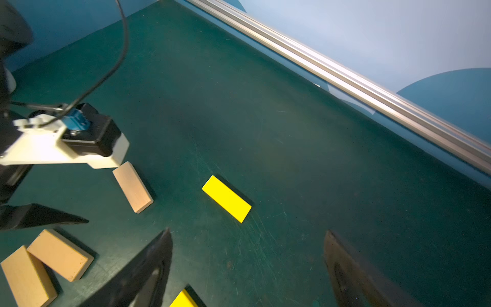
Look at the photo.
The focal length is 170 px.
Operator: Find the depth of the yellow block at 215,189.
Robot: 31.9 cm
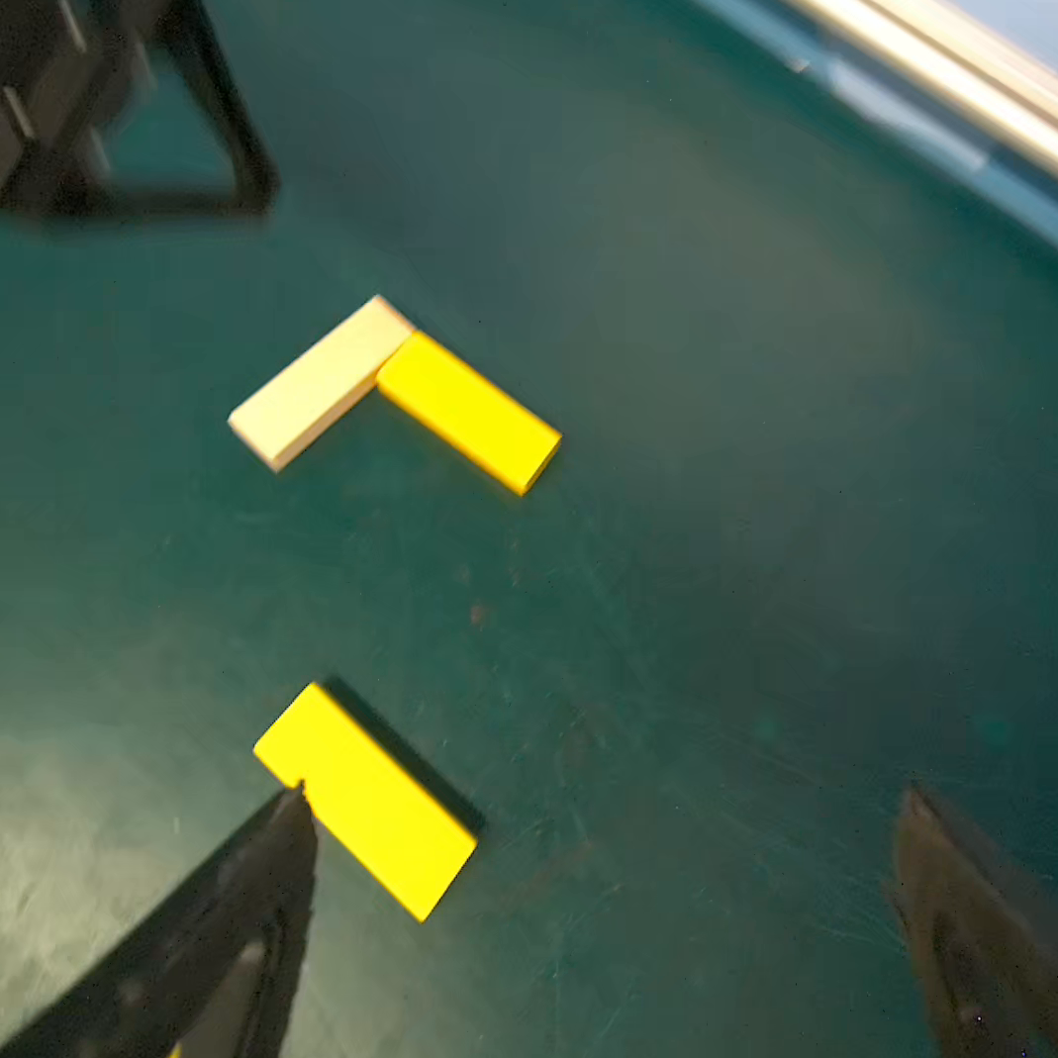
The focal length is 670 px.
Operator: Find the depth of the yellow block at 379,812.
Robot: 27.0 cm
